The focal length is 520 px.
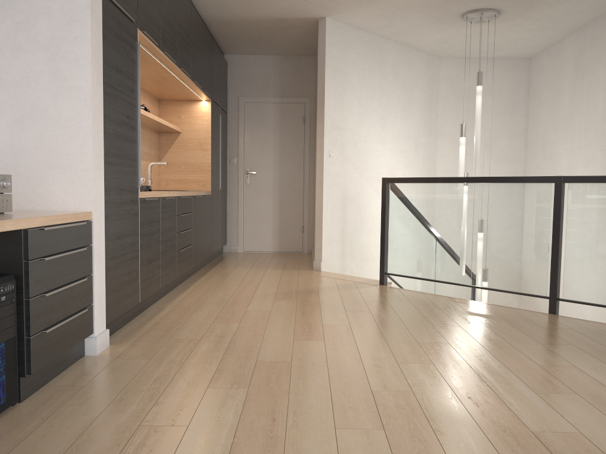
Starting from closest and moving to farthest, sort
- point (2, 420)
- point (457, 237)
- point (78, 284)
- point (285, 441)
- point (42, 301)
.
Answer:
1. point (285, 441)
2. point (2, 420)
3. point (42, 301)
4. point (78, 284)
5. point (457, 237)

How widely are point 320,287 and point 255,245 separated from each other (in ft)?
8.78

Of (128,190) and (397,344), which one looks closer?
(397,344)

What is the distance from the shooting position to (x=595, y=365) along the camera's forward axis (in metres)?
2.68

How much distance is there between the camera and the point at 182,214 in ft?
15.3

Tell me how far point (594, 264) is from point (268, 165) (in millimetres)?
4507

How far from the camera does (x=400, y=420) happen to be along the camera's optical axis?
2002 mm

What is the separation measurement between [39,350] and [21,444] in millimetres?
472

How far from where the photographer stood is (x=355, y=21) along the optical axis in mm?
5656

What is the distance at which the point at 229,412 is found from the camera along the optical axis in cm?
206

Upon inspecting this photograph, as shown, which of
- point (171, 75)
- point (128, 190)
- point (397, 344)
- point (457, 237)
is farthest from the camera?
point (171, 75)

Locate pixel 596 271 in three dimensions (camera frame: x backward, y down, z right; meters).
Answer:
(-3.62, 0.31, 2.02)

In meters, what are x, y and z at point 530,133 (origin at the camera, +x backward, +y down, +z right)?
(-7.05, -1.26, 3.06)

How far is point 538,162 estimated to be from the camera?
6.80 metres

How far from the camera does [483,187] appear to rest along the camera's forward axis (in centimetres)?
418

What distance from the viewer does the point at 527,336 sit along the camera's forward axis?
10.5 feet

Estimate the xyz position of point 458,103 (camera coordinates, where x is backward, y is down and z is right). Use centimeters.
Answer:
(-715, -168, 212)

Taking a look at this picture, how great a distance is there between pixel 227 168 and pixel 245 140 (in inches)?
18.3

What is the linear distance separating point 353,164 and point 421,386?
388cm

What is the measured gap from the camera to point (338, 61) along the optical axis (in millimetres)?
5703

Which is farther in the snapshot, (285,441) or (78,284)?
(78,284)

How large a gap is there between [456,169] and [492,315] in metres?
3.83

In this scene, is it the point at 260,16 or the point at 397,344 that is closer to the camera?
the point at 397,344
